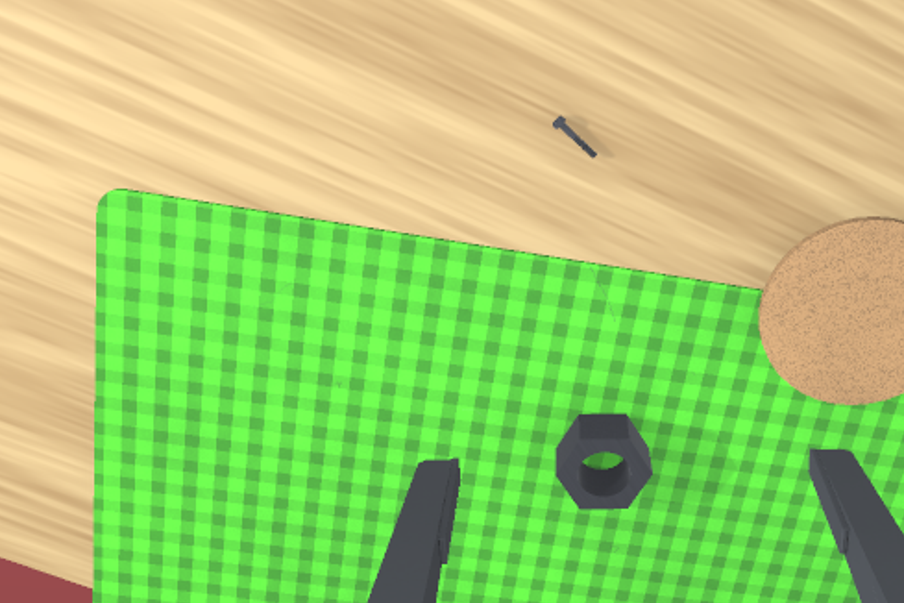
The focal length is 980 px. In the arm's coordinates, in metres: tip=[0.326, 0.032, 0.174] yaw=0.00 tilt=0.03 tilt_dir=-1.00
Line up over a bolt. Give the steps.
Bolt: pixel (574, 135)
Spot straight below the gripper: (587, 112)
Offset right in the image ≈ -0.006 m
Offset up in the image ≈ -0.009 m
Image right, in the arm's axes = (cos(yaw), sin(yaw)) = (cos(0.00), sin(0.00)) = (1.000, 0.000)
Image up, in the arm's axes = (-sin(yaw), cos(yaw)) = (0.000, 1.000)
Move = offset right × image right + offset up × image up = -0.006 × (1.000, 0.000) + (-0.009) × (0.000, 1.000) = (-0.006, -0.009) m
New position = tip + move = (0.326, 0.032) + (-0.006, -0.009) = (0.320, 0.023) m
Length of the move = √((-0.006)² + (-0.009)²) = 0.011 m
Already lined up (within 0.02 m)? 0.011 < 0.02, so yes
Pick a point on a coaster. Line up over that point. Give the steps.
Coaster: pixel (862, 311)
Spot straight below the gripper: (587, 112)
Offset right in the image ≈ 0.120 m
Offset up in the image ≈ -0.095 m
Image right, in the arm's axes = (cos(yaw), sin(yaw)) = (cos(0.00), sin(0.00)) = (1.000, 0.000)
Image up, in the arm's axes = (-sin(yaw), cos(yaw)) = (0.000, 1.000)
Move = offset right × image right + offset up × image up = 0.120 × (1.000, 0.000) + (-0.095) × (0.000, 1.000) = (0.120, -0.095) m
New position = tip + move = (0.326, 0.032) + (0.120, -0.095) = (0.446, -0.063) m
Length of the move = √(0.120² + (-0.095)²) = 0.153 m
Already lined up (within 0.02 m)? 0.153 ≥ 0.02, so no
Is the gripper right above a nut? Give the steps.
Nut: pixel (609, 479)
Spot straight below the gripper: (587, 112)
Offset right in the image ≈ 0.005 m
Offset up in the image ≈ -0.177 m
Image right, in the arm's axes = (cos(yaw), sin(yaw)) = (cos(0.00), sin(0.00)) = (1.000, 0.000)
Image up, in the arm's axes = (-sin(yaw), cos(yaw)) = (0.000, 1.000)
Move = offset right × image right + offset up × image up = 0.005 × (1.000, 0.000) + (-0.177) × (0.000, 1.000) = (0.005, -0.177) m
New position = tip + move = (0.326, 0.032) + (0.005, -0.177) = (0.331, -0.145) m
Length of the move = √(0.005² + (-0.177)²) = 0.177 m
Lined up (within 0.02 m)? 0.177 ≥ 0.02, so no
